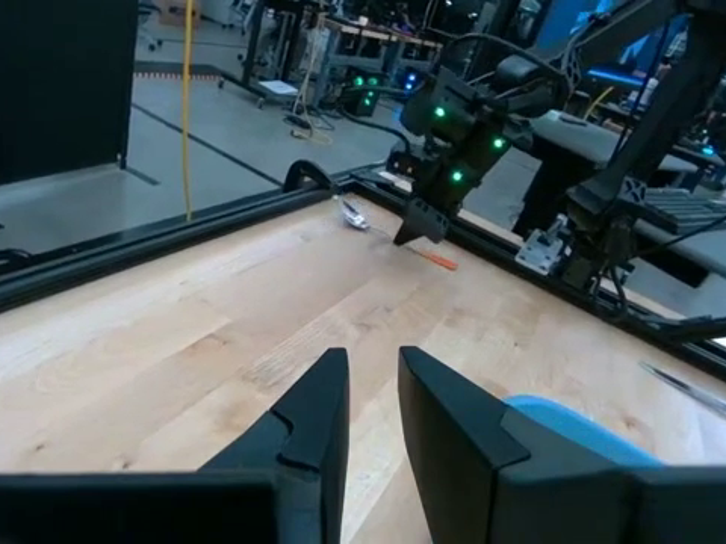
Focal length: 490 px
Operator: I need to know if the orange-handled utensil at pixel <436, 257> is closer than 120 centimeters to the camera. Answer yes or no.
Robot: Yes
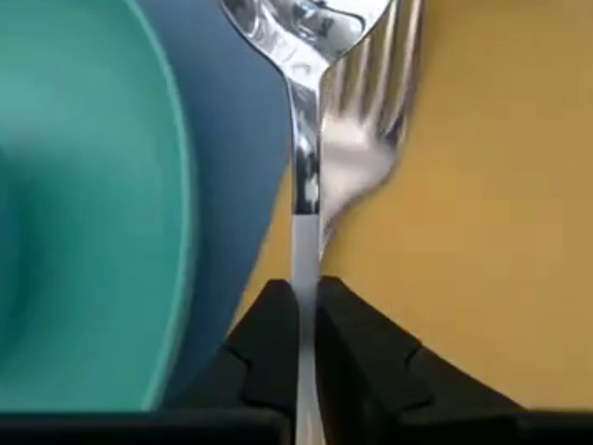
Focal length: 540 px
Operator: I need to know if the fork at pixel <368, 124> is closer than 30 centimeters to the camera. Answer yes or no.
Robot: Yes
